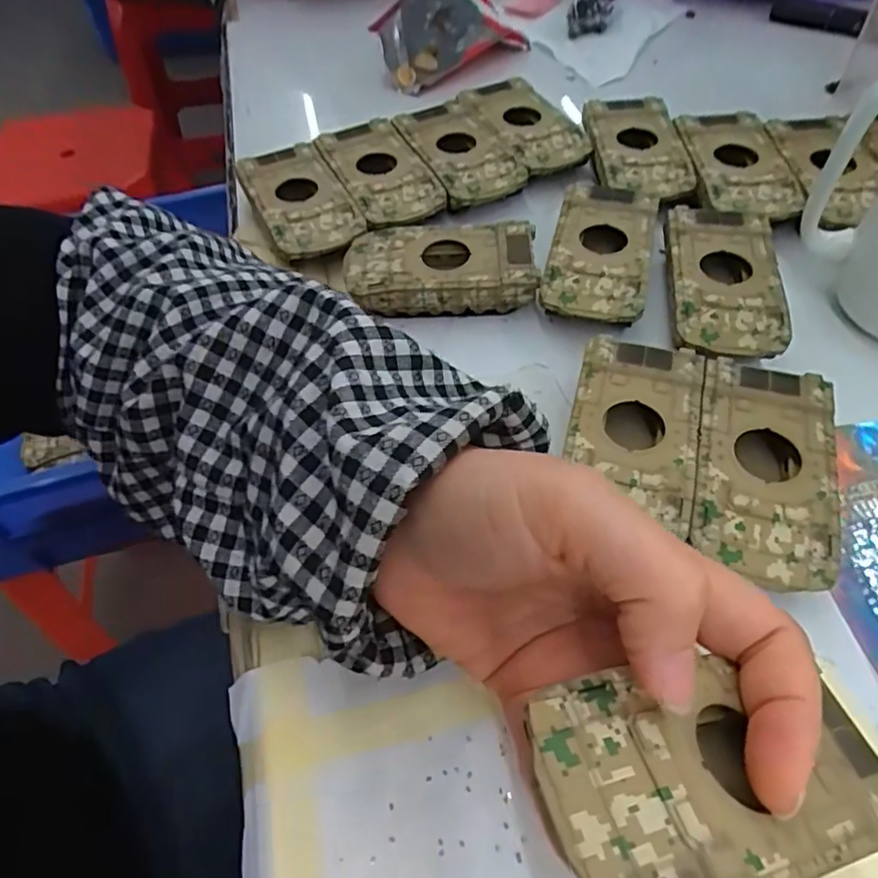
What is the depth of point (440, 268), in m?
0.31
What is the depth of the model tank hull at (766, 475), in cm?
24.6
